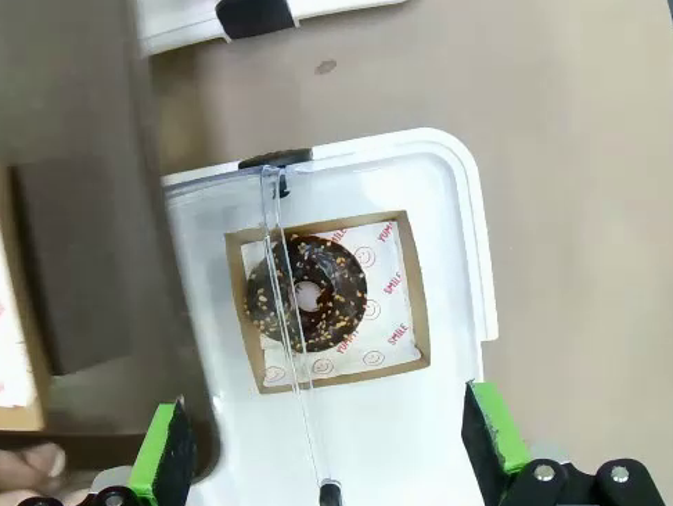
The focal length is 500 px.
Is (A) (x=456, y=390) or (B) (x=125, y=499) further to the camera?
(A) (x=456, y=390)

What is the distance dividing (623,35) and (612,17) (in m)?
0.020

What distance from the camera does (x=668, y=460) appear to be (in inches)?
17.71

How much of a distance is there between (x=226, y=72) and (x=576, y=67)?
309mm

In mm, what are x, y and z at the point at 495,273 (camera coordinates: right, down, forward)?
(137, 18, 419)

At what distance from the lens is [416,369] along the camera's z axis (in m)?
0.397

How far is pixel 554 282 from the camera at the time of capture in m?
0.420

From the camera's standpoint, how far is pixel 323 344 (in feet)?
1.281

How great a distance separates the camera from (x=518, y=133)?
0.402 metres

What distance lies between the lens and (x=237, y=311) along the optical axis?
0.399 m

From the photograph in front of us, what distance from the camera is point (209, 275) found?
40.6 centimetres

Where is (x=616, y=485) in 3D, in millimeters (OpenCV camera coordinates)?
(58, 47, 84)

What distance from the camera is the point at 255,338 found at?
405mm

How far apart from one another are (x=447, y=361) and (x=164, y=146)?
1.007 feet

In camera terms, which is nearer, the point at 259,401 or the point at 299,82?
the point at 299,82

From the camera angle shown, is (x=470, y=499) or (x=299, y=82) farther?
(x=470, y=499)

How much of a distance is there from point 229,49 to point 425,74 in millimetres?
167

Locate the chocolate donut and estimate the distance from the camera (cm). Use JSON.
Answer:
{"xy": [306, 293], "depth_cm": 38.9}
